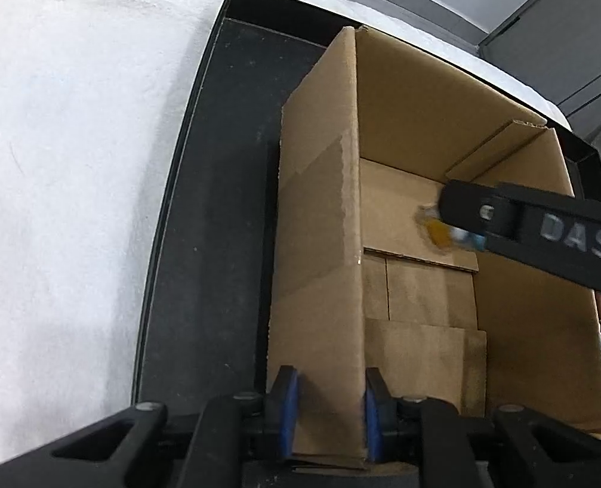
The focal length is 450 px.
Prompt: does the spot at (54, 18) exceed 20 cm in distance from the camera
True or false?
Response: true

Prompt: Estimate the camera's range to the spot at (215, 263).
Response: 23.4 cm

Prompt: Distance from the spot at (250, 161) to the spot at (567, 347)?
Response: 21.2 cm

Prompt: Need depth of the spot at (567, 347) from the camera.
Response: 20.1 cm

